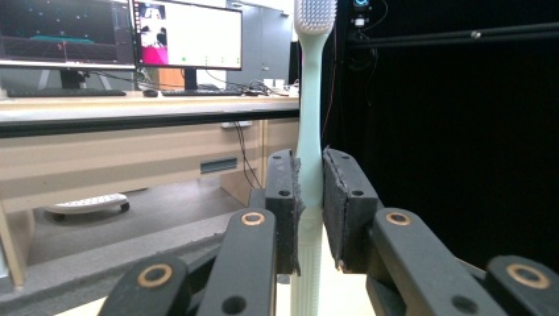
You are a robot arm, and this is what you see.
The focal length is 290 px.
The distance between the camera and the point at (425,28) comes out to 1.14 m.
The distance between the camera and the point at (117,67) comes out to 1.51 m.
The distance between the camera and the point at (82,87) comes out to 1.52 m.
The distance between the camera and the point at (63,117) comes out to 0.89 m.
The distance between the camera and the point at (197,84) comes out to 1.75 m.
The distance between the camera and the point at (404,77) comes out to 1.25 m.
